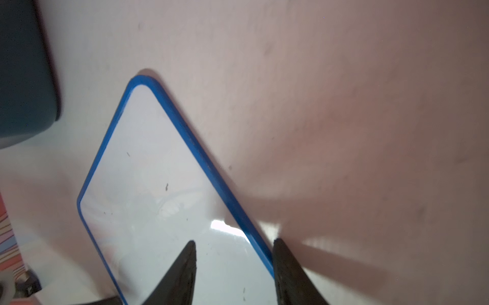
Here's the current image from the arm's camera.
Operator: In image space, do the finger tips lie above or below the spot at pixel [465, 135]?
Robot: Below.
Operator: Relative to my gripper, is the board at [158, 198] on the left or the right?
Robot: Left.
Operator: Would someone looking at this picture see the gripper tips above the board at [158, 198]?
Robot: No.
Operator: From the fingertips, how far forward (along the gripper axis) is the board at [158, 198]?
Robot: 4.5 centimeters.
